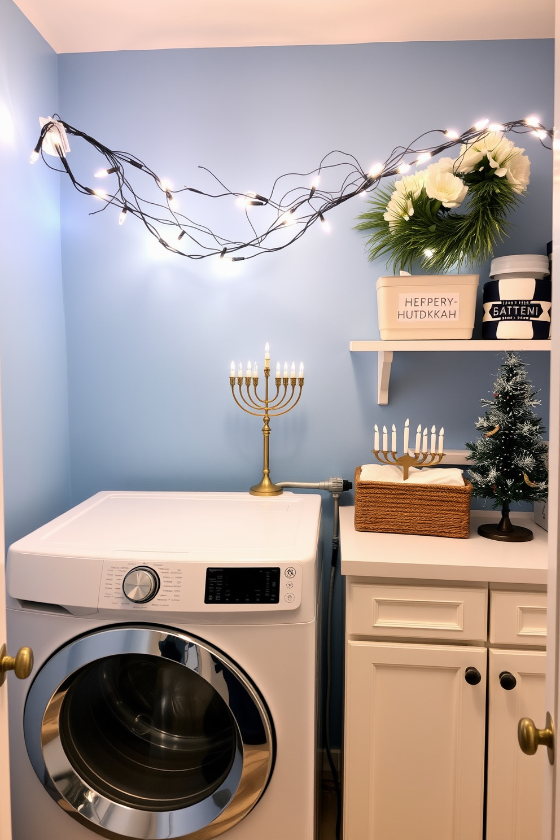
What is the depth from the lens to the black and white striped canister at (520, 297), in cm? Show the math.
Edge pixels: (516, 255), (516, 339)
Actual span parallel to the image plane ≈ 24.1 cm
Span in the image = 339 - 255 = 84 px
Focal length ≈ 580 px
Distance from the camera = focal length · actual span / span in the image = 580 · 24.1 / 84 = 166.4 cm
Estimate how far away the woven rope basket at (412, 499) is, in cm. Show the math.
Edge pixels: (354, 498), (470, 506)
Actual span parallel to the image plane ≈ 32.0 cm
Span in the image = √((470 - 354)² + (506 - 498)²) = 116 px
Distance from the camera = focal length · actual span / span in the image = 580 · 32.0 / 116 = 160.0 cm
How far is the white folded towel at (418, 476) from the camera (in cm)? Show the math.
Edge pixels: (360, 472), (463, 478)
Actual span parallel to the image plane ≈ 29.5 cm
Span in the image = √((463 - 360)² + (478 - 472)²) = 103 px
Distance from the camera = focal length · actual span / span in the image = 580 · 29.5 / 103 = 166.1 cm
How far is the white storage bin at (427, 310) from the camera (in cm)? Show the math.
Edge pixels: (377, 305), (476, 305)
Actual span parallel to the image plane ≈ 28.0 cm
Span in the image = 476 - 377 = 99 px
Distance from the camera = focal length · actual span / span in the image = 580 · 28.0 / 99 = 164.0 cm
